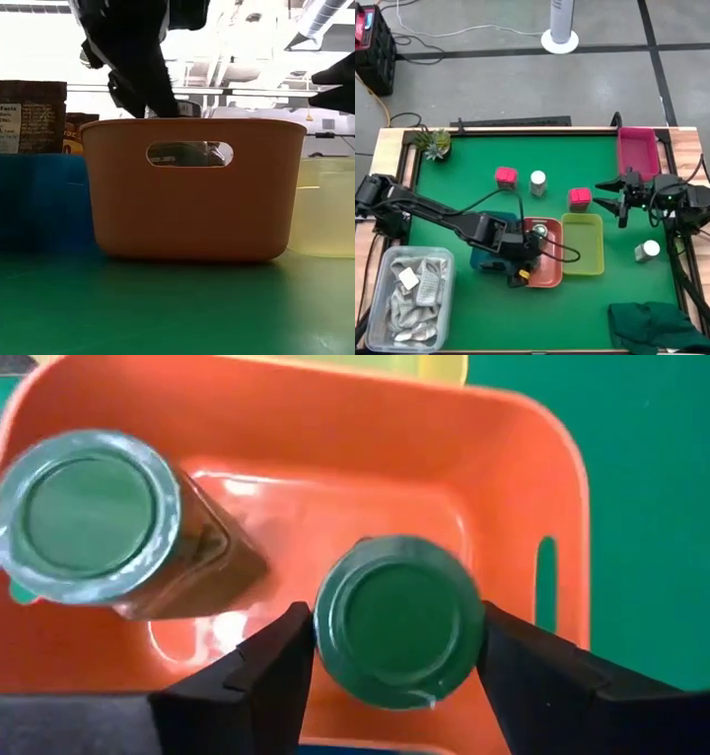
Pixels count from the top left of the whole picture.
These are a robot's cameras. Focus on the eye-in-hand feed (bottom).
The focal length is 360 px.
What is the orange tray at x=533, y=477's position relative to the fingertips, in the tool frame?
right 6.7 cm / up 3.5 cm / forward 6.5 cm

how much up/down does the arm need to go, in the tool frame, to face the green-lidded jar at x=396, y=619 straight on
up 1.2 cm

In this picture, how far from the camera is the green-lidded jar at x=396, y=619?
8.7 cm

